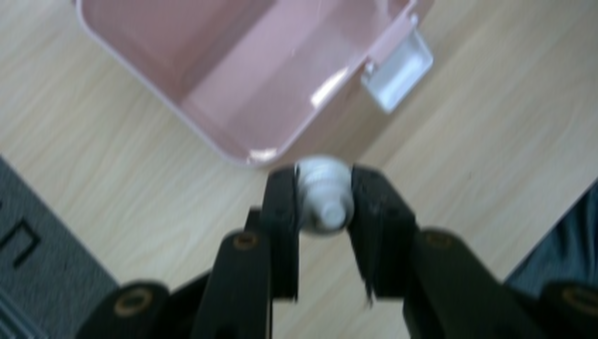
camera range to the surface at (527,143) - 28.1 centimetres
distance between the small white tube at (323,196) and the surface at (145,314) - 5.6 centimetres
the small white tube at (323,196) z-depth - 9.4 centimetres
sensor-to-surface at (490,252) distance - 27.5 centimetres
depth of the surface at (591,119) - 28.0 centimetres
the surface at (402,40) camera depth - 16.6 centimetres
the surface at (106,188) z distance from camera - 29.7 centimetres
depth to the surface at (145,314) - 5.3 centimetres
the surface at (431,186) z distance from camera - 28.2 centimetres
